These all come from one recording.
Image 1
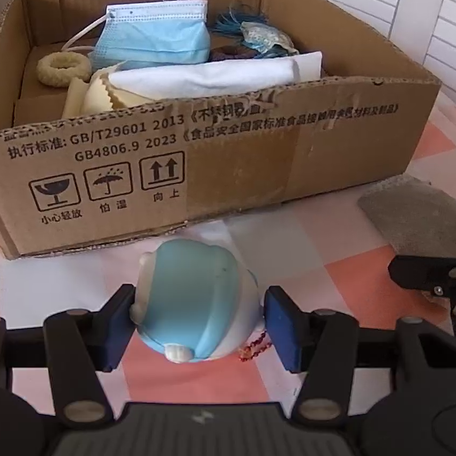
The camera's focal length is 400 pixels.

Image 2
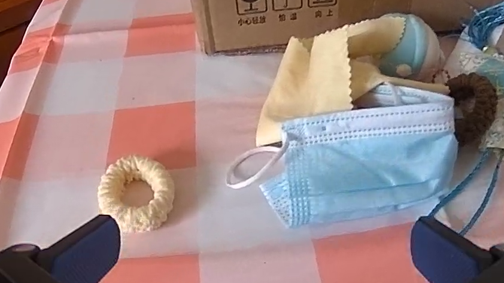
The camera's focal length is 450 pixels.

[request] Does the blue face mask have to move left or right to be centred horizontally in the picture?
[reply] left
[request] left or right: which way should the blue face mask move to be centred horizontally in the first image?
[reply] right
